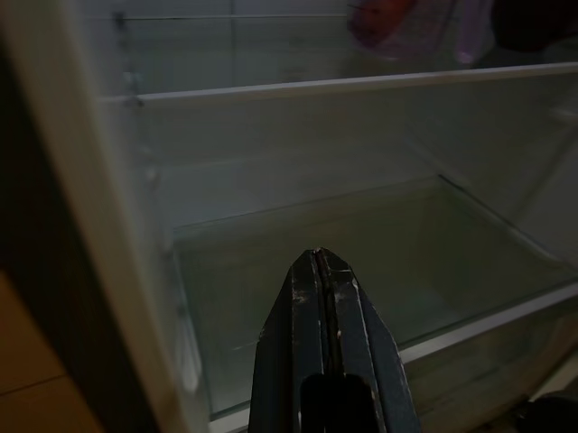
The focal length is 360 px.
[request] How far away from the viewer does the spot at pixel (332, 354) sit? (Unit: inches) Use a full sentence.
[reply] Seen from the camera, the spot at pixel (332, 354) lies at a depth of 3in.
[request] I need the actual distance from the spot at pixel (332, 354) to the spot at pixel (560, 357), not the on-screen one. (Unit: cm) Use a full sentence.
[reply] Taking depth into account, the spot at pixel (332, 354) and the spot at pixel (560, 357) are 61cm apart.
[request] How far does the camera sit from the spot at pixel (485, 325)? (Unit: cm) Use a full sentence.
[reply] The spot at pixel (485, 325) has a depth from the camera of 36cm.
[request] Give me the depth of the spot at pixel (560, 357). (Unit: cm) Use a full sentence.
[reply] Seen from the camera, the spot at pixel (560, 357) lies at a depth of 51cm.
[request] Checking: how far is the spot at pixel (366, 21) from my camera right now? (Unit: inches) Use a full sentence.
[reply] The camera sees the spot at pixel (366, 21) at a depth of 12in.
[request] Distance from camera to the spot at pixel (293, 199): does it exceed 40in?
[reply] No.
